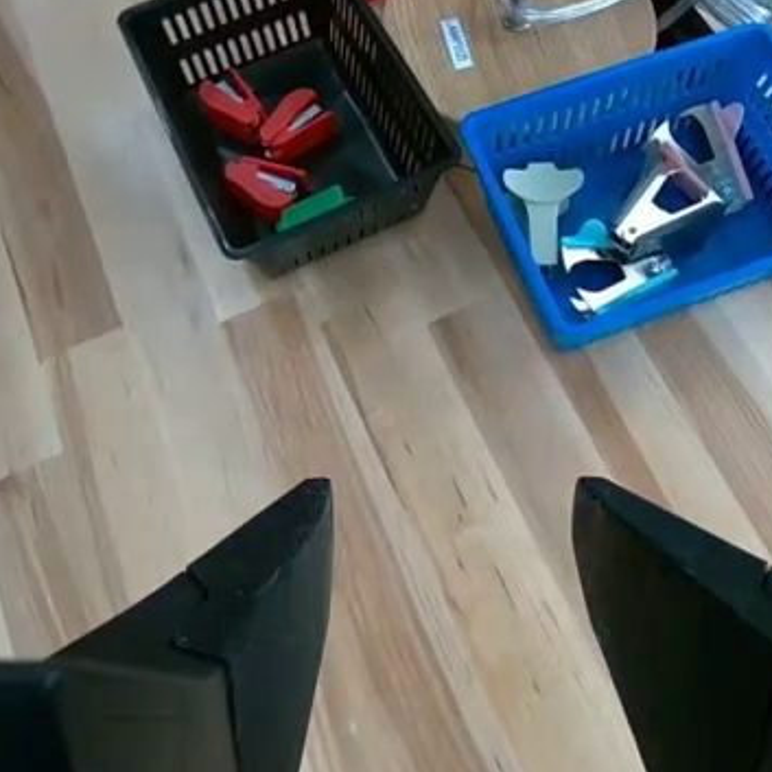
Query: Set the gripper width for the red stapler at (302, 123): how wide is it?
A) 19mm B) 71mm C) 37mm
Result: C
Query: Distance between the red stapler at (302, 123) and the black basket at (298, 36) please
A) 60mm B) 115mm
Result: A
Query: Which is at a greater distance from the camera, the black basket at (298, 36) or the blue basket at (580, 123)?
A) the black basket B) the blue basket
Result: A
